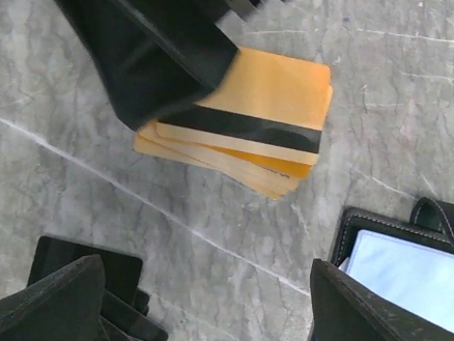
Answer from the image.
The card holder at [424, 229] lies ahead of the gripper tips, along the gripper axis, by 0.08 m.
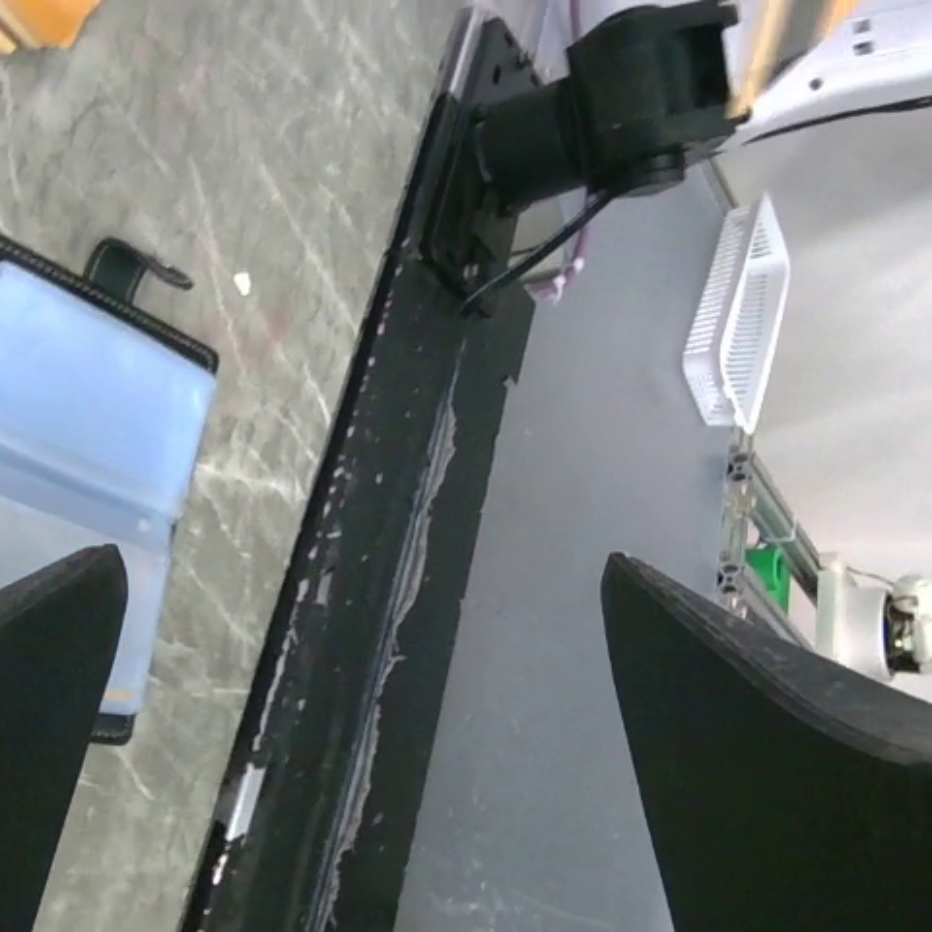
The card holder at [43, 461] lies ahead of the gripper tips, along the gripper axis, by 0.10 m.
